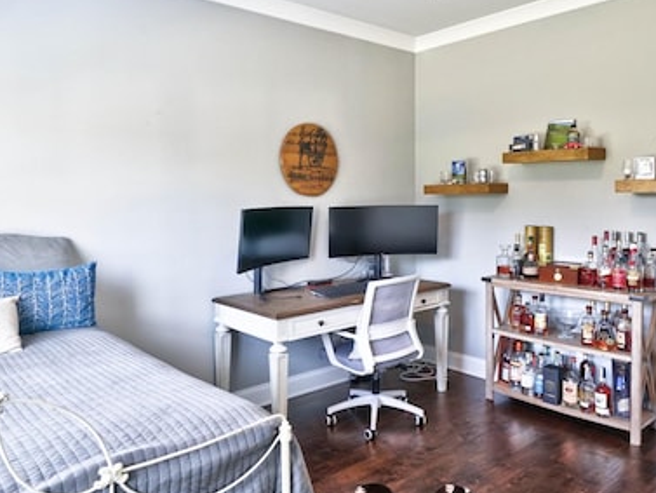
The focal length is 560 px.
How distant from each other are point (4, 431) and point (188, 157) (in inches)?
81.4

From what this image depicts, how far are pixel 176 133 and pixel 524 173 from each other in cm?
225

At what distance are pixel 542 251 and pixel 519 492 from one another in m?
1.57

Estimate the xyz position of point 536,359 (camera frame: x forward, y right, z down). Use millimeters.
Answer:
(3443, 1291, 691)

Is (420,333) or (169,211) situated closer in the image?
(169,211)

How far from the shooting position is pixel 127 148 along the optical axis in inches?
119

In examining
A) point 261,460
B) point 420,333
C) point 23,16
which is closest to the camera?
point 261,460

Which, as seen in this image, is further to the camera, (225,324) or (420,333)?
(420,333)

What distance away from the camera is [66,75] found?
9.20ft

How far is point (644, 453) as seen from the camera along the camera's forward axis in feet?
9.38

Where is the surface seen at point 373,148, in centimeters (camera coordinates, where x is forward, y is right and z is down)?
(413, 34, -73)

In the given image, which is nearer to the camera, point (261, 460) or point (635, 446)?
point (261, 460)

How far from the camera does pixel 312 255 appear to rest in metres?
3.83

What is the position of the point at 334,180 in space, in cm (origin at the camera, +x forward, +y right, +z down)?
(393, 5, -47)

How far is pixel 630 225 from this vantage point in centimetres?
320

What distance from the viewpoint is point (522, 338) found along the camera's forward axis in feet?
11.1

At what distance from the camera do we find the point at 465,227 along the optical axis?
13.5ft

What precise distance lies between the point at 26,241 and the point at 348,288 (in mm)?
1741

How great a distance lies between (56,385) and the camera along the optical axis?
1775 millimetres

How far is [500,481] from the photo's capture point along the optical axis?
2.62 m

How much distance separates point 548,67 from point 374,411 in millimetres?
2414

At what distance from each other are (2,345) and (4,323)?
0.09 metres

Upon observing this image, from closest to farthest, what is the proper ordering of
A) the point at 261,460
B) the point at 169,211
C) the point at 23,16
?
the point at 261,460, the point at 23,16, the point at 169,211
